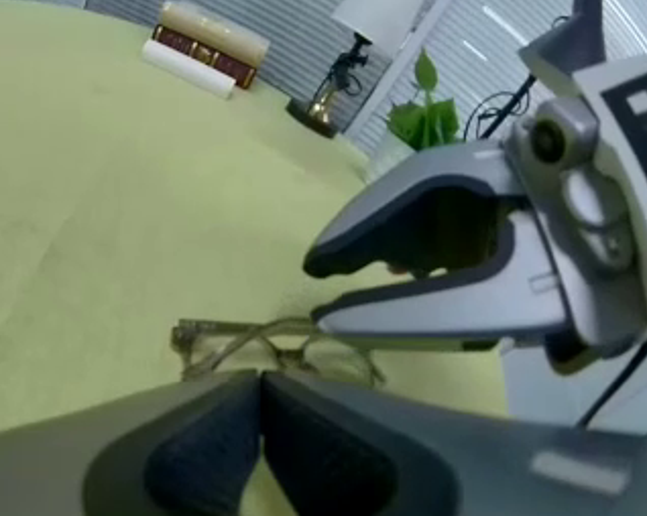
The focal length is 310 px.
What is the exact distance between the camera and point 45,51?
9.04 inches

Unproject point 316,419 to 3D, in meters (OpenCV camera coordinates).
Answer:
(-0.001, 0.047, 0.086)

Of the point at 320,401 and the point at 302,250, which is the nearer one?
the point at 320,401

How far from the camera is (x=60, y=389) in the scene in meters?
0.096

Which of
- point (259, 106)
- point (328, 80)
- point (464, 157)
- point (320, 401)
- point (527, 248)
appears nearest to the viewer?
point (320, 401)

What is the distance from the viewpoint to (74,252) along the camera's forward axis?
0.135 metres

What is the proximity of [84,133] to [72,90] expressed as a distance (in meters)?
0.090

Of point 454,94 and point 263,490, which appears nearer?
point 263,490

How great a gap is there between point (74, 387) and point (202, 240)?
0.421 feet

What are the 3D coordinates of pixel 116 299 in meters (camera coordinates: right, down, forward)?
(-0.106, 0.025, 0.138)

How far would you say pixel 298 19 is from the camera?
728mm

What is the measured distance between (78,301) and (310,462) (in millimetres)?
129

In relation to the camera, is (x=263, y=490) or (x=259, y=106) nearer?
(x=263, y=490)

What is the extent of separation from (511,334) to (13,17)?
2.222 feet

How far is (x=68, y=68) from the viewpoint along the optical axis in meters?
0.238

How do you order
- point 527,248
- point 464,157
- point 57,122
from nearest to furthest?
point 527,248, point 464,157, point 57,122

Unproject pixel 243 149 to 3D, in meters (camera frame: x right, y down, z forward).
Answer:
(-0.095, -0.133, 0.349)

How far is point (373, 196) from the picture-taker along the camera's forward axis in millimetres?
154

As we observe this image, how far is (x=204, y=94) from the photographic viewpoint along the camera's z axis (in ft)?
1.340

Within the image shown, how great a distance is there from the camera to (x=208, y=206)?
0.775ft

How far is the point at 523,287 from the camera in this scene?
10.9cm

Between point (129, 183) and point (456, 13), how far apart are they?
0.947 metres

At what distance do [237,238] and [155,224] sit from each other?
0.212 feet
